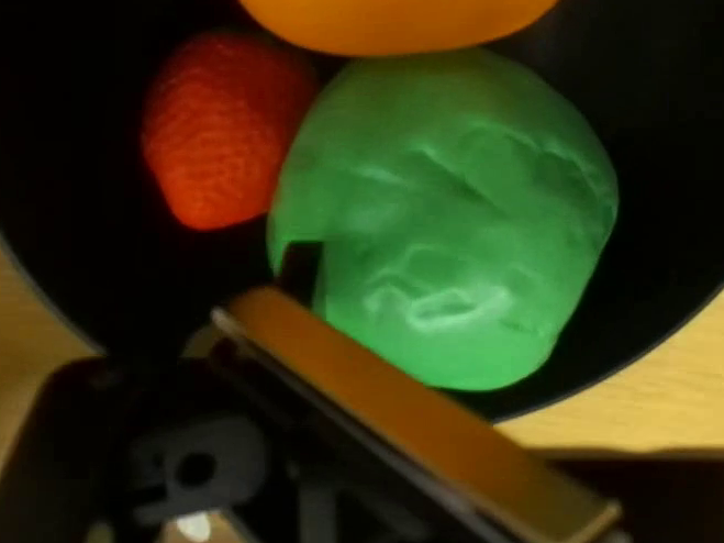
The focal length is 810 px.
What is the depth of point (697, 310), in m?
0.189
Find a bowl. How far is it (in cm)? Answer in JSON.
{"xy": [712, 34], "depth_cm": 19.0}
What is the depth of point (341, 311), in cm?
15.5
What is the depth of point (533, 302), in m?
0.157
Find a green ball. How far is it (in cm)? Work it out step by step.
Position in the image: (448, 209)
Edge pixels: (299, 128), (586, 287)
Span in the image = √((586 − 299)² + (287 − 128)²) = 328 px
Real span ≈ 6.8 cm
Depth = focal length × real span / span in the image = 810 × 6.8 / 328 = 16.8 cm
